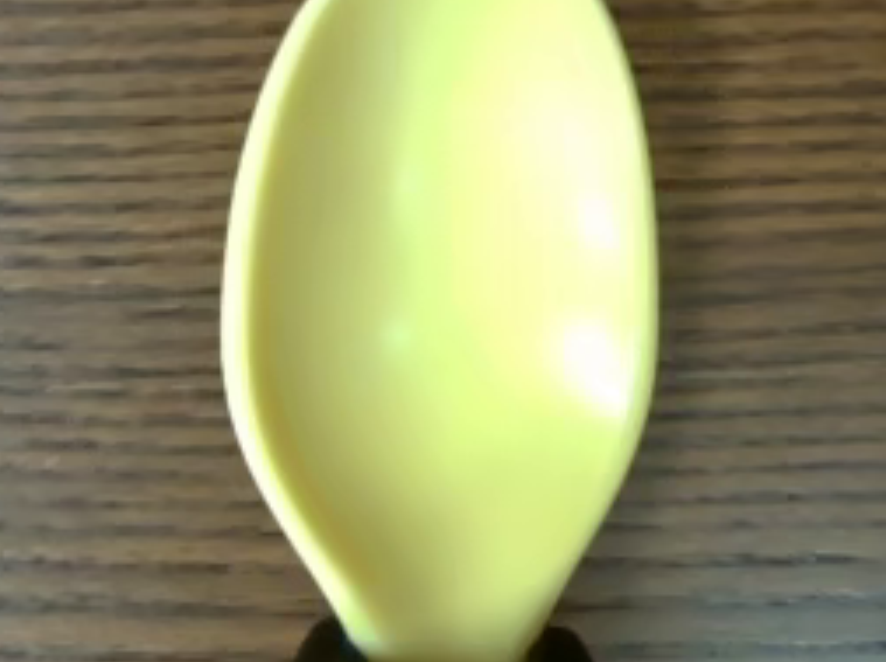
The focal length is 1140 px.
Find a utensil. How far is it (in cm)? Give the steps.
Position in the image: (439, 229)
Edges: (228, 382), (644, 410)
Size in the image = √((644 − 228)² + (410 − 382)²) = 417 px
Actual size ≈ 3.2 cm
Depth = focal length × actual size ÷ size in the image = 1140 × 3.2 ÷ 417 = 8.7 cm
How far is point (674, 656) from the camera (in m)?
0.098
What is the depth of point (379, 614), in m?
0.086
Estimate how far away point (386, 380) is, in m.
0.088
